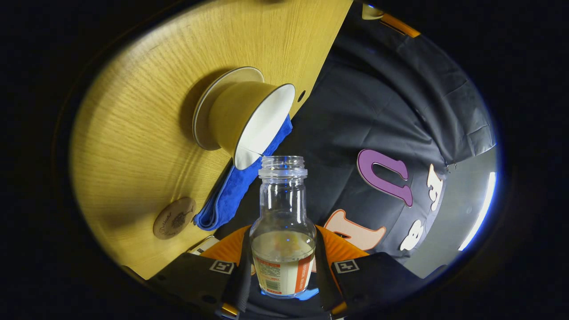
* **camera depth of the labelled bottle at (x=283, y=213):** 9.7 centimetres
* **distant one of the point at (x=294, y=210), the point at (x=307, y=164):** the point at (x=307, y=164)
* **far object the point at (x=311, y=253) vs the point at (x=325, y=213):** the point at (x=325, y=213)
* **3D dist the point at (x=261, y=87) to the labelled bottle at (x=283, y=213):** 9.6 centimetres
